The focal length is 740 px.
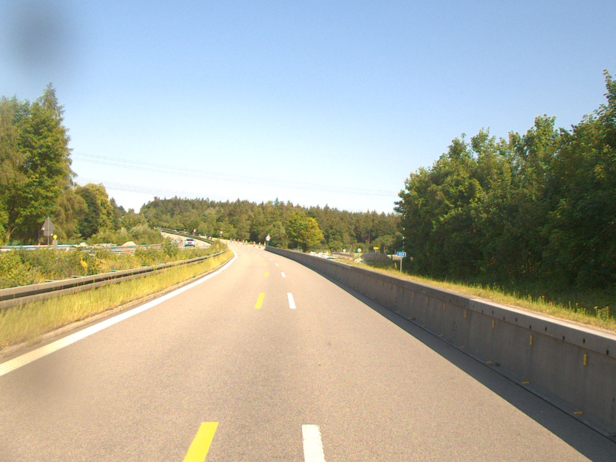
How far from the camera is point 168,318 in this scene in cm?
1538

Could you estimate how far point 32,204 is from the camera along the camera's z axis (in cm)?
5801

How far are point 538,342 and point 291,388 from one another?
281 cm

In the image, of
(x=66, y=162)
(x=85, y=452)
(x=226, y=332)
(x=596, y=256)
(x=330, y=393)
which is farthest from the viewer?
(x=66, y=162)

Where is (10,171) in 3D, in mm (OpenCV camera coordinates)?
(-21722, -4127, 53588)

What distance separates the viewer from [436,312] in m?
13.5

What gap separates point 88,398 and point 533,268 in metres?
31.1

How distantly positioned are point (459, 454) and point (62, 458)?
113 inches

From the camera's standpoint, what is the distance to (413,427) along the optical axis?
20.5 feet

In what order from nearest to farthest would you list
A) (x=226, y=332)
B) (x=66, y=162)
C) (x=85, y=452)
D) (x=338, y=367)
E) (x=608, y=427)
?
(x=85, y=452) < (x=608, y=427) < (x=338, y=367) < (x=226, y=332) < (x=66, y=162)

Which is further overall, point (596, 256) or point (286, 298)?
point (596, 256)

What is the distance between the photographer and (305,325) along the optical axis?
1416 cm

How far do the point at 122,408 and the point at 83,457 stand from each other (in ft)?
5.37

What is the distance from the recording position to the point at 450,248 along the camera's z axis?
51.7 meters

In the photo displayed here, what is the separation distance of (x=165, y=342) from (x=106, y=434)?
5.72m

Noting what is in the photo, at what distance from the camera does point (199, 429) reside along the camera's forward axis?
20.0 ft

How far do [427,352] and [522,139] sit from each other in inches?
1293

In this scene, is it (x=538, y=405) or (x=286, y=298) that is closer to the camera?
(x=538, y=405)

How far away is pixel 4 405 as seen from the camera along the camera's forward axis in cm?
688

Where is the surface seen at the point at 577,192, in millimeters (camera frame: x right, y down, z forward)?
(10796, -1461, 29494)

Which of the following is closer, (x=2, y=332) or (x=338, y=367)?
(x=338, y=367)

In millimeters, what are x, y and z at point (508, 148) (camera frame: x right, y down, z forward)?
(12581, -4931, 46279)

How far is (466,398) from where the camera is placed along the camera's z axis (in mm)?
7458
